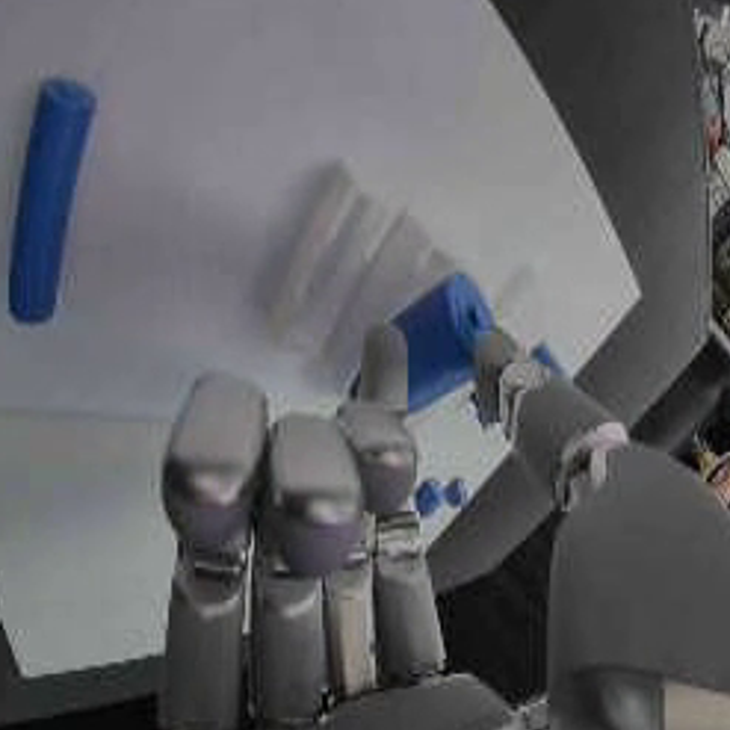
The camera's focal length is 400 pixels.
1. Depth-wise, the surface at column 509, row 175 or the surface at column 480, row 33: which comes first? Reply in plain English.
The surface at column 480, row 33 is closer.
2. Depth-wise, the surface at column 557, row 302 or the surface at column 610, row 28: which comes first? Reply in plain English.
The surface at column 610, row 28 is closer.
3. Depth-wise, the surface at column 432, row 7 or the surface at column 565, row 347: which comes first? Reply in plain English.
The surface at column 432, row 7 is closer.
4. I'm wondering how far the surface at column 480, row 33 is from the surface at column 509, row 175. Reply in plain English.
About 5.2cm.
